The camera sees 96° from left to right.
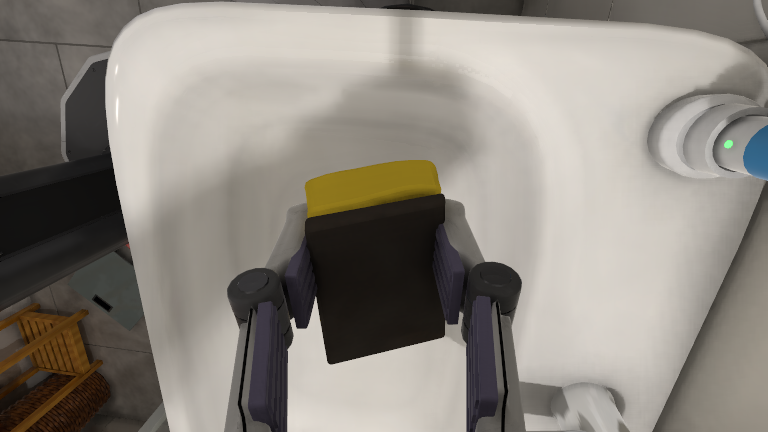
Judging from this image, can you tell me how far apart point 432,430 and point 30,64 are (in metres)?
1.569

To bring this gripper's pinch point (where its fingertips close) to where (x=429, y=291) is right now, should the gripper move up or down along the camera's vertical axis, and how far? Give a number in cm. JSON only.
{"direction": "down", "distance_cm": 2.1}

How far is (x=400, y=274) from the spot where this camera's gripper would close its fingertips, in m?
0.015

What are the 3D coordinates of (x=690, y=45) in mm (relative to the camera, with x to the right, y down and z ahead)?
(179, -100, 204)

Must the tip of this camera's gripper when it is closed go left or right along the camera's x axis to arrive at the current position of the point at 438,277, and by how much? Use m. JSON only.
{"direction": "right", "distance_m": 0.023}

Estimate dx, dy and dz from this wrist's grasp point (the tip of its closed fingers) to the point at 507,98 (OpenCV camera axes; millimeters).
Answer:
(83, -88, 91)

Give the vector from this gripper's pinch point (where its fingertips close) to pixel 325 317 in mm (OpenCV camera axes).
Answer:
(-21, 30, 7)

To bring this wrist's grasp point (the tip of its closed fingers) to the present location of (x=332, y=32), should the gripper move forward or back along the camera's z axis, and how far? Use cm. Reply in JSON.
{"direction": "forward", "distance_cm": 8.7}

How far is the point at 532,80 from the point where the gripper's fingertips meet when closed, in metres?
0.161

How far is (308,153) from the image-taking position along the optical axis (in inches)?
13.76

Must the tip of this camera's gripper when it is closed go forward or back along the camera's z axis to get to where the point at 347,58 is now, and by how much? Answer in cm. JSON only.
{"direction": "forward", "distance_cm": 9.3}

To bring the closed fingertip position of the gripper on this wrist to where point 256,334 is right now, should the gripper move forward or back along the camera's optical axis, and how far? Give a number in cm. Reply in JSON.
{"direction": "back", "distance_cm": 5.0}

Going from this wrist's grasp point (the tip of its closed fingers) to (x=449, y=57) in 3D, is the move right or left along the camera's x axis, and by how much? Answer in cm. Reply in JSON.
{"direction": "right", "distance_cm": 4.4}

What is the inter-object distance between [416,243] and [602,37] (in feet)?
0.603

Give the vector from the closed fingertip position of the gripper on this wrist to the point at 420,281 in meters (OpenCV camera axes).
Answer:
(0.018, 0.015, 0.008)

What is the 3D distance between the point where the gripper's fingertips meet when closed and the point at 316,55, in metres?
0.156

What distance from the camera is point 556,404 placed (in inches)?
11.80

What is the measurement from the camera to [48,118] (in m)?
1.178

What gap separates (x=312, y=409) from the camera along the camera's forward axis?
47.8cm

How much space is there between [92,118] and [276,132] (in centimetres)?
86.2
